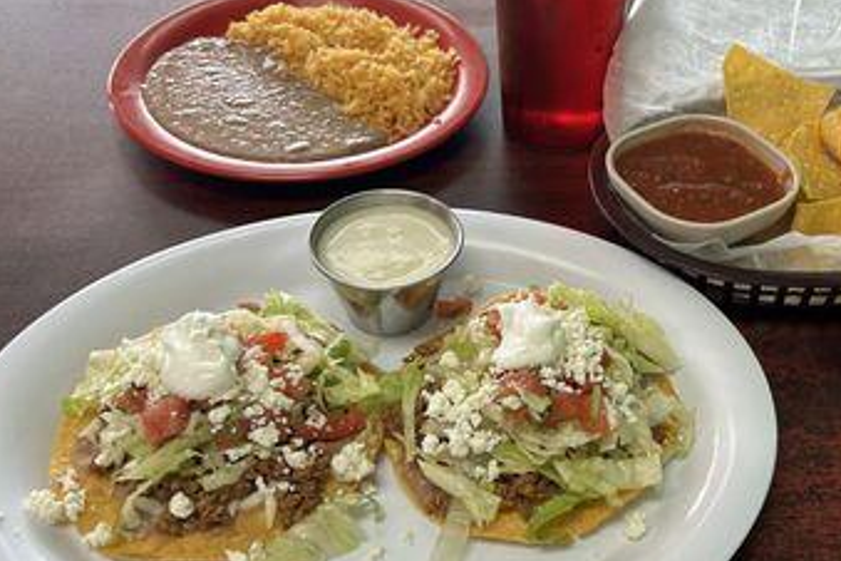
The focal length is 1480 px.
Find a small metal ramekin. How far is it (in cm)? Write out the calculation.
Pixel: (385, 296)
Edge pixels: (378, 192), (393, 333)
Size in pixels = √((393 - 378)² + (333 - 192)²) = 142 px
True size ≈ 5.8 cm
Depth = focal length × true size / size in pixels = 1480 × 5.8 / 142 = 60.5 cm
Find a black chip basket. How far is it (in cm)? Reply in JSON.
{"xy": [745, 279], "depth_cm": 60.5}
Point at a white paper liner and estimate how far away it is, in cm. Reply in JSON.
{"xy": [839, 58], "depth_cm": 75.8}
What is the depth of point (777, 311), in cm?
62.3
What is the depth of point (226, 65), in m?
0.727
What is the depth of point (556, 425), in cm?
56.4
